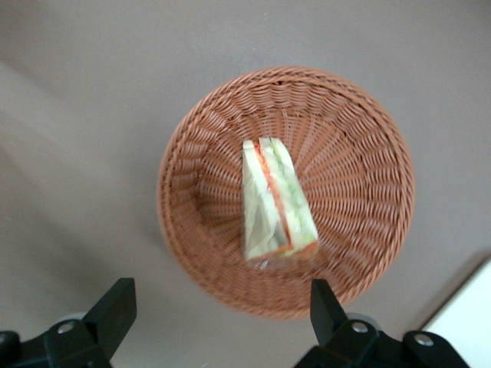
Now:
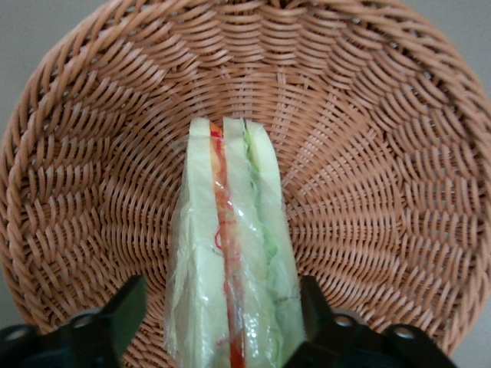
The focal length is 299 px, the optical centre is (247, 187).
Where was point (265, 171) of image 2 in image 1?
[284, 159]
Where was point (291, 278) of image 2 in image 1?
[303, 200]
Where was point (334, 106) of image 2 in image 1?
[314, 123]
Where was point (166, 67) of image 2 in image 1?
[226, 118]
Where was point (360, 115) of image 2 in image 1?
[329, 125]
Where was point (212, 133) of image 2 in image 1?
[255, 146]
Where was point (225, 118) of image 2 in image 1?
[259, 138]
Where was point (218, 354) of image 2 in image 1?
[277, 224]
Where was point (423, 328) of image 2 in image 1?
[385, 236]
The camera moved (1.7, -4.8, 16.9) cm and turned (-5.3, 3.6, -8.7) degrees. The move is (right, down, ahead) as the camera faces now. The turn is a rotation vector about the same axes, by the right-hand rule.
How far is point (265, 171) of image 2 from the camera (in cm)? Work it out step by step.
Same point in image 1: (284, 159)
Lens distortion: small
Without the rotation = (284, 159) rotated by (5.3, -3.6, 8.7) degrees = (271, 136)
Disparity in y = 136 - 171 = -35 px
Pixels from centre = 136 - 187 = -51 px
Depth = (focal length * move down - pixels from centre * move ahead) / disparity = (299 * (-4.8) - (-51) * 16.9) / (-35) = (-1435.2 - (-861.9)) / (-35) = -573.3 / (-35) = 16.4 cm
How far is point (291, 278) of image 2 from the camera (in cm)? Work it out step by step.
Same point in image 1: (303, 200)
Lens distortion: small
Without the rotation = (303, 200) rotated by (5.3, -3.6, 8.7) degrees = (283, 179)
Disparity in y = 179 - 278 = -99 px
Pixels from centre = 179 - 187 = -8 px
Depth = (focal length * move down - pixels from centre * move ahead) / disparity = (299 * (-4.8) - (-8) * 16.9) / (-99) = (-1435.2 - (-135.2)) / (-99) = -1300 / (-99) = 13.1 cm
